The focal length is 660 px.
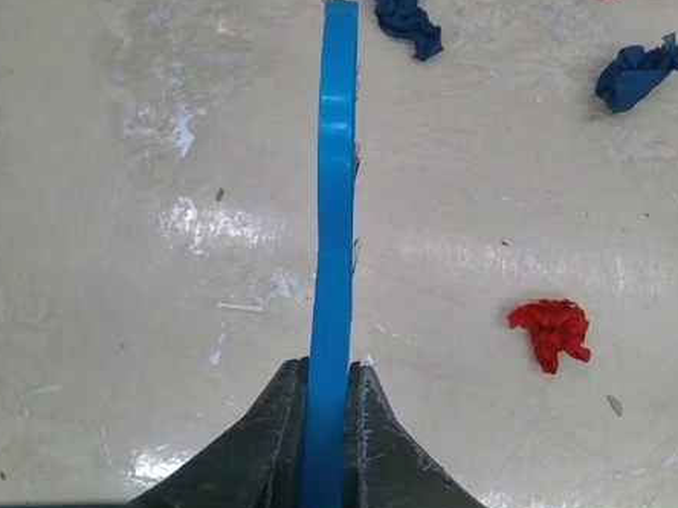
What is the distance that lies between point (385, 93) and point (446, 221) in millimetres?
84

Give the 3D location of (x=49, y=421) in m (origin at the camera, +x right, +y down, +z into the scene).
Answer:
(-0.167, 0.097, 0.382)

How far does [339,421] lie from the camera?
111 millimetres

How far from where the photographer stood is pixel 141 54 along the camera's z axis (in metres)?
0.394

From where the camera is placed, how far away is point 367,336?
0.383 meters

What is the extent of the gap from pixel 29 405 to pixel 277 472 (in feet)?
1.138

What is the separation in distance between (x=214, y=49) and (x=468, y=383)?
24.8 cm

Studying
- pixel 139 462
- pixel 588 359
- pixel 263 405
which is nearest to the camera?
pixel 263 405

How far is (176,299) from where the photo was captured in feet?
1.264

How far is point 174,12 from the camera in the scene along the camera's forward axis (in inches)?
15.56

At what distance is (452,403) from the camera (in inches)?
14.97

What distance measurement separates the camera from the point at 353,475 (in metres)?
0.084

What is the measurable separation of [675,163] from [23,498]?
0.431m

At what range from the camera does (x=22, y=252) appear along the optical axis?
0.388 m

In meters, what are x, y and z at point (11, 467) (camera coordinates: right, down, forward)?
(-0.188, 0.123, 0.380)

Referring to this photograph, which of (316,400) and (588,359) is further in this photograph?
(588,359)

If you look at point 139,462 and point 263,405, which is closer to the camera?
point 263,405
